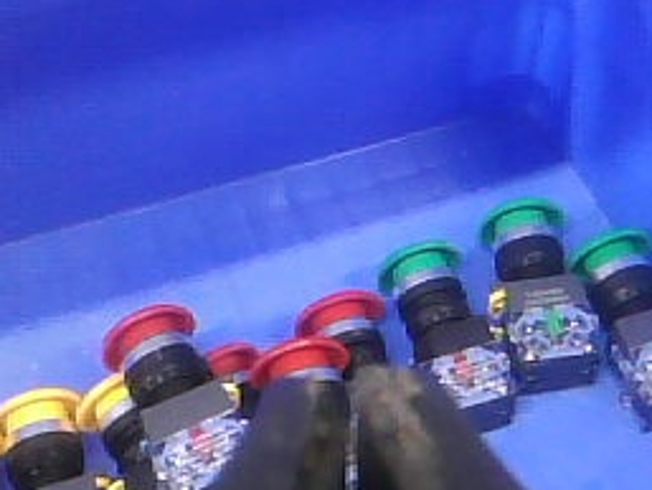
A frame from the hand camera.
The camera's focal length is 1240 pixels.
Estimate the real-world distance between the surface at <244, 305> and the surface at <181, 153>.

about 74 mm

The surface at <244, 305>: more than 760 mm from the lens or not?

no

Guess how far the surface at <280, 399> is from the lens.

about 116 mm

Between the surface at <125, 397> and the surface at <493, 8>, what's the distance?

about 235 mm

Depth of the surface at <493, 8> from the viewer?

about 553 mm

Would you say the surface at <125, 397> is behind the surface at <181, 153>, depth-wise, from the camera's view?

no

